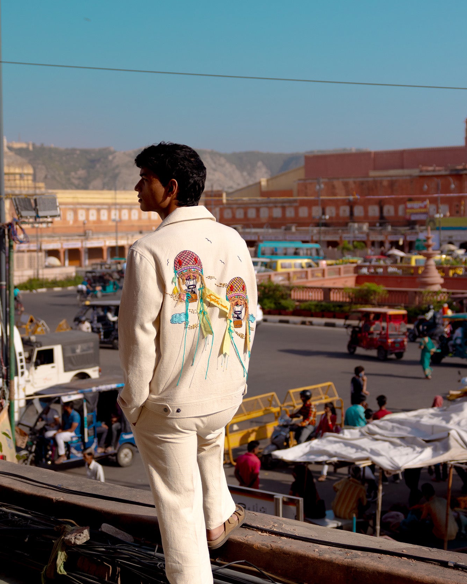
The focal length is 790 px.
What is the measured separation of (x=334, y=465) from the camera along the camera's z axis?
823cm

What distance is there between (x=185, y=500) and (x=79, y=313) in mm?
24456

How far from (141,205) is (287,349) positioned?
19.9 meters

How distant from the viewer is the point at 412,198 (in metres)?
62.2

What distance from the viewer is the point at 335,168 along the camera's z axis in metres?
75.8

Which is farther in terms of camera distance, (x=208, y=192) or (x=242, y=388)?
(x=208, y=192)

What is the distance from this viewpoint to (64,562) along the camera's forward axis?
10.3ft

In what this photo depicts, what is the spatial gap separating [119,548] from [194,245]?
1313 millimetres

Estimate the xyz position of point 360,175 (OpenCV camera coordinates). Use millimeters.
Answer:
(11882, -10968, 74149)

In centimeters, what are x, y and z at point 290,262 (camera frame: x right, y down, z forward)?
(265, -137, 3661)

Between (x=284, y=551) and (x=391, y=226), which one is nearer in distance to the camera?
(x=284, y=551)

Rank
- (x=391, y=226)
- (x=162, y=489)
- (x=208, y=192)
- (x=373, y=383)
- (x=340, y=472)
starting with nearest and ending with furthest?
1. (x=162, y=489)
2. (x=340, y=472)
3. (x=373, y=383)
4. (x=391, y=226)
5. (x=208, y=192)

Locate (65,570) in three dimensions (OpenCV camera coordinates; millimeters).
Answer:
(-669, 1105, 3129)

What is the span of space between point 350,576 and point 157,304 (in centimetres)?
124

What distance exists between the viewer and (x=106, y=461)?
1143cm

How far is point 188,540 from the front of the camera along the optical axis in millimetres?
2504

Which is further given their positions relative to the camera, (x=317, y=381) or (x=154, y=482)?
(x=317, y=381)

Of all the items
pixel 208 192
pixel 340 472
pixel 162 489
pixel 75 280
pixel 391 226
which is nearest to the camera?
pixel 162 489

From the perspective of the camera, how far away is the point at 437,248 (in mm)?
49824

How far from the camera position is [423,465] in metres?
7.30

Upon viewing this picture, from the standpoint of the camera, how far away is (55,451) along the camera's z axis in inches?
422

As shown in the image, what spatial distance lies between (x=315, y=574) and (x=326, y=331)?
77.5 ft

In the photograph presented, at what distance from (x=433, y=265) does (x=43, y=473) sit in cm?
2805
